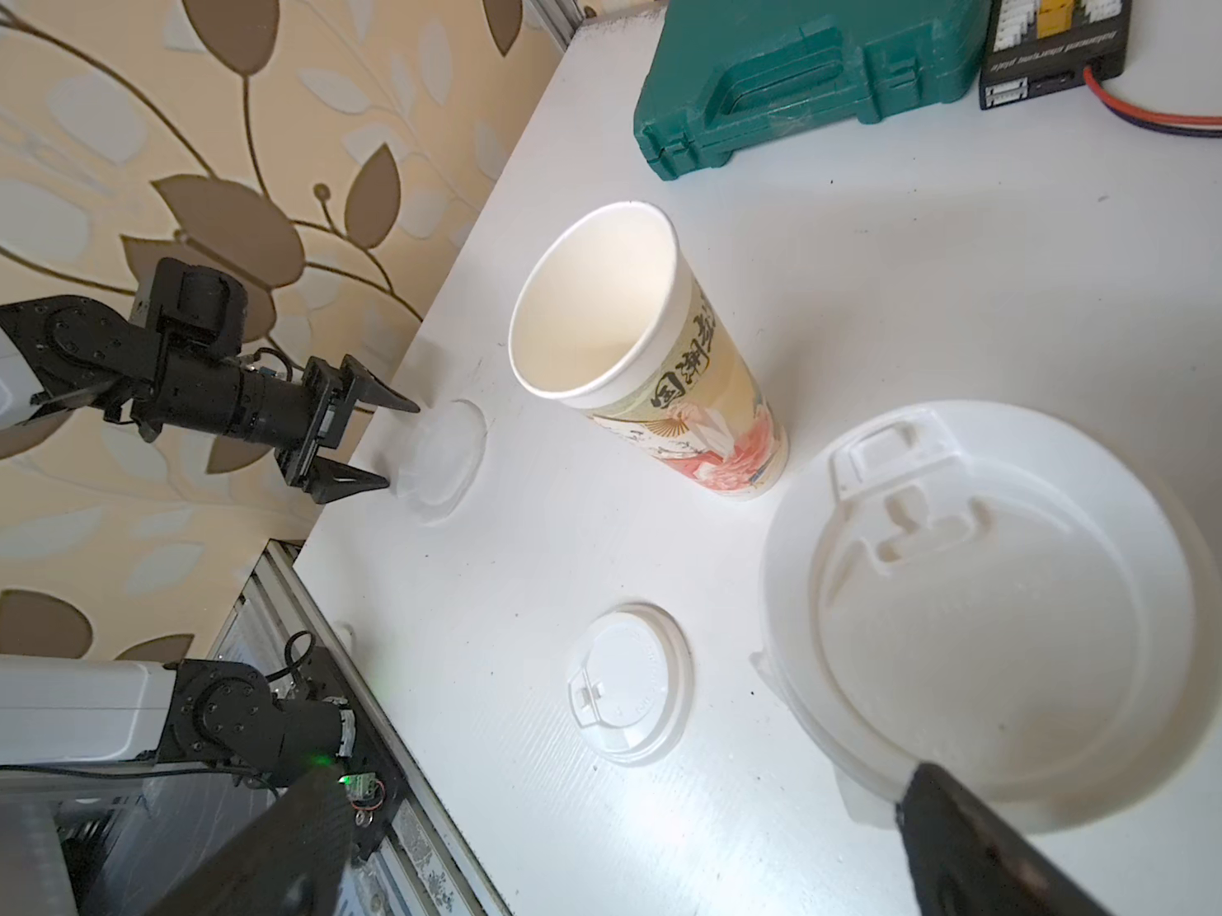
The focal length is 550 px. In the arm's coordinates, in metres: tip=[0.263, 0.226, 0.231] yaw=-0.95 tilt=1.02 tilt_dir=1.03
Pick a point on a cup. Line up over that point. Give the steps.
Cup: at (649, 382)
Spot straight below the gripper: (876, 778)
Gap right in the image ≈ -0.034 m
Gap up in the image ≈ 0.136 m
Image right, in the arm's axes = (cos(yaw), sin(yaw)) = (cos(-0.95), sin(-0.95)) = (0.582, -0.813)
Image up, in the arm's axes = (-sin(yaw), cos(yaw)) = (0.813, 0.582)
Move = gap right × image right + gap up × image up = -0.034 × (0.582, -0.813) + 0.136 × (0.813, 0.582) = (0.091, 0.107) m
Goal = tip + move = (0.263, 0.226) + (0.091, 0.107) = (0.354, 0.333) m
Distance to move = √(0.091² + 0.107²) = 0.140 m
Lined up to begin with (within 0.02 m)? 0.140 ≥ 0.02, so no
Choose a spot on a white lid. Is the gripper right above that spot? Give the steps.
White lid: at (995, 620)
Spot straight below the gripper: (876, 778)
Gap right in the image ≈ 0.061 m
Gap up in the image ≈ 0.032 m
Image right, in the arm's axes = (cos(yaw), sin(yaw)) = (cos(-0.95), sin(-0.95)) = (0.582, -0.813)
Image up, in the arm's axes = (-sin(yaw), cos(yaw)) = (0.813, 0.582)
Move = gap right × image right + gap up × image up = 0.061 × (0.582, -0.813) + 0.032 × (0.813, 0.582) = (0.062, -0.031) m
Goal = tip + move = (0.263, 0.226) + (0.062, -0.031) = (0.325, 0.195) m
Distance to move = √(0.062² + (-0.031)²) = 0.069 m
Lined up (within 0.02 m)? 0.069 ≥ 0.02, so no
